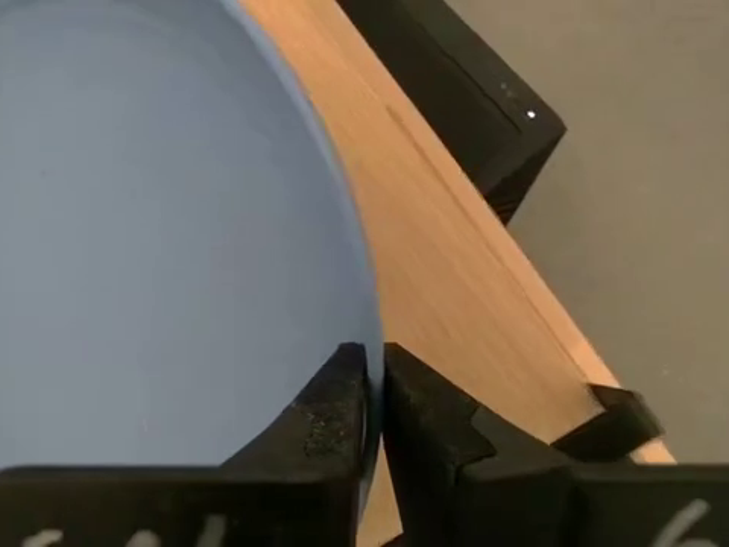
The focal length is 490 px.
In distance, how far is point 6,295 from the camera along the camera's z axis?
0.165 meters

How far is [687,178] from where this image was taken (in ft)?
3.052

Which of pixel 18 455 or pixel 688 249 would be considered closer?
pixel 18 455

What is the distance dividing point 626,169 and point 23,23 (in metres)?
1.002

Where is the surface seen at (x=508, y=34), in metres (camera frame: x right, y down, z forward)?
(0.287, -0.481, 1.010)

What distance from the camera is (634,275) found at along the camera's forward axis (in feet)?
3.005

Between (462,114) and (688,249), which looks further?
(688,249)

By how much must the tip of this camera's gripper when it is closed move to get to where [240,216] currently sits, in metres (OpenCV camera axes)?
(-0.035, -0.034, 0.018)

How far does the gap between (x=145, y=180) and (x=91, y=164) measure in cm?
2.2

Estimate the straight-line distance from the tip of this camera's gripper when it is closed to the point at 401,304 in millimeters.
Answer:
67

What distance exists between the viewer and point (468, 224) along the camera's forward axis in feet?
0.579

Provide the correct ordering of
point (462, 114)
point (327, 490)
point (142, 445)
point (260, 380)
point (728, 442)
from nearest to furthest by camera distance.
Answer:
1. point (327, 490)
2. point (260, 380)
3. point (142, 445)
4. point (462, 114)
5. point (728, 442)

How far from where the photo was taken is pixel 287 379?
0.128 meters

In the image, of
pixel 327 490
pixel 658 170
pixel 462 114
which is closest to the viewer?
pixel 327 490

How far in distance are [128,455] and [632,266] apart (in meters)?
0.949

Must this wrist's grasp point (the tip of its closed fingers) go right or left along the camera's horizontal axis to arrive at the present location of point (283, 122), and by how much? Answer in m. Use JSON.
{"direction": "left", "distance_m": 0.022}

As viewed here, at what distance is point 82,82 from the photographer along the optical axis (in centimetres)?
14.0

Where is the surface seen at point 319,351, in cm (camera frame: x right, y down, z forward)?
(-1.1, 1.9, 12.1)

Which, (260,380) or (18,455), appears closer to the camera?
(260,380)

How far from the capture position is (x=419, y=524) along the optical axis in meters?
0.085

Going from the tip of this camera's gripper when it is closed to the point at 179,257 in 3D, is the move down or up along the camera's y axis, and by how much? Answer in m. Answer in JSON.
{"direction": "up", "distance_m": 0.024}

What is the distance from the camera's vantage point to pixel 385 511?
0.532ft

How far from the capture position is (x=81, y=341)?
159 mm

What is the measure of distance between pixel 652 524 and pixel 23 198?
0.612 feet

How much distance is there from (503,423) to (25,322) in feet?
0.551

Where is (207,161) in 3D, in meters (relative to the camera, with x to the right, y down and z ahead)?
(-0.042, -0.030, 0.129)

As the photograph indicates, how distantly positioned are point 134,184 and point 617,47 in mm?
1084
